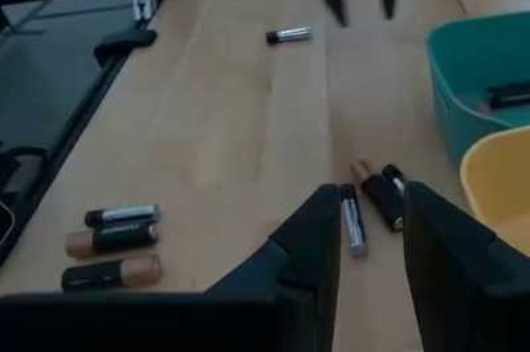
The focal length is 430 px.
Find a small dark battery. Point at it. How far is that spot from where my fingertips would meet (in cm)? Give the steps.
Where the fingertips would meet: at (364, 200), depth ~ 10.9 cm
Small dark battery: at (119, 237), depth ~ 23.9 cm
Ahead = object depth - fingertip depth = 23.9 - 10.9 = 13.0 cm
Right of the fingertips ~ -12.3 cm
Down from the fingertips ~ 4.3 cm
Straight-line distance = sqrt(ahead**2 + right**2 + down**2) = sqrt(13.0**2 + (-12.3)**2 + 4.3**2) = 18.4 cm
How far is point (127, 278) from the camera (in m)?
0.22
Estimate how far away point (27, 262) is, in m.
0.25
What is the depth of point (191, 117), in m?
0.34
